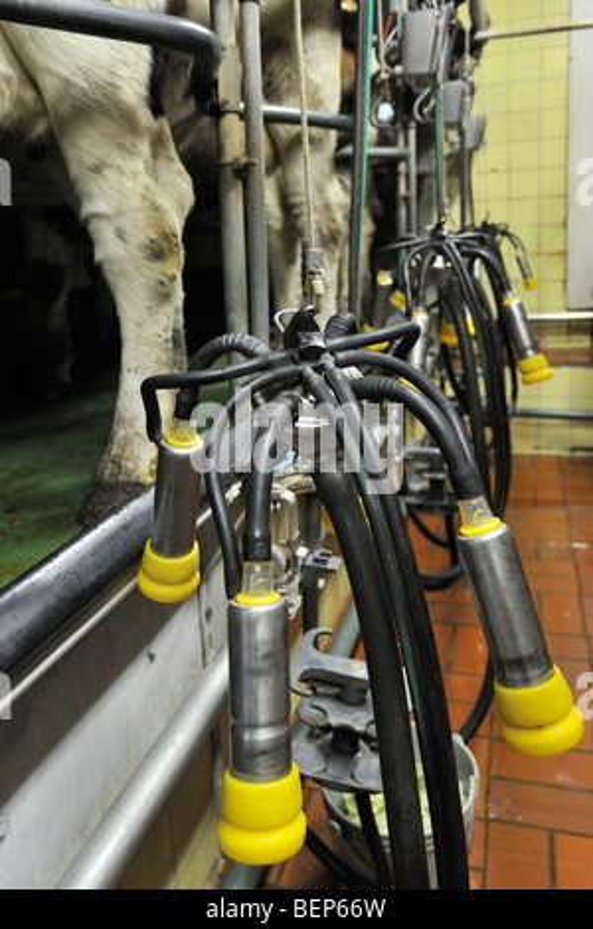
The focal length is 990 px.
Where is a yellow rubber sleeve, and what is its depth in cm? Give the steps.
Pixel: (261, 819)
Endpoints: (232, 858), (297, 769)
Size in pixels = sqrt((297 - 232)**2 + (858 - 769)**2) = 110 px
True size ~ 5.7 cm
Depth = focal length * true size / size in pixels = 990 * 5.7 / 110 = 51.3 cm
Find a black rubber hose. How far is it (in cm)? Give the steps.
Pixel: (418, 657)
Endpoints: (358, 380), (465, 886)
Size in pixels = sqrt((465 - 358)**2 + (886 - 380)**2) = 517 px
True size ~ 30.4 cm
Depth = focal length * true size / size in pixels = 990 * 30.4 / 517 = 58.2 cm
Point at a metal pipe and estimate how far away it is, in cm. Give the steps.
Pixel: (151, 785)
Endpoints: (82, 888), (226, 649)
Size in pixels = sqrt((226 - 82)**2 + (888 - 649)**2) = 279 px
True size ~ 22.7 cm
Depth = focal length * true size / size in pixels = 990 * 22.7 / 279 = 80.5 cm
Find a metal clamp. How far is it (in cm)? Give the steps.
Pixel: (335, 718)
Endpoints: (315, 629), (350, 789)
Size in pixels = sqrt((350 - 315)**2 + (789 - 629)**2) = 164 px
True size ~ 13.1 cm
Depth = focal length * true size / size in pixels = 990 * 13.1 / 164 = 79.1 cm
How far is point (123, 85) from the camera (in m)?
0.973
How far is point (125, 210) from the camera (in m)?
1.005
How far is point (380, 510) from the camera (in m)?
0.570
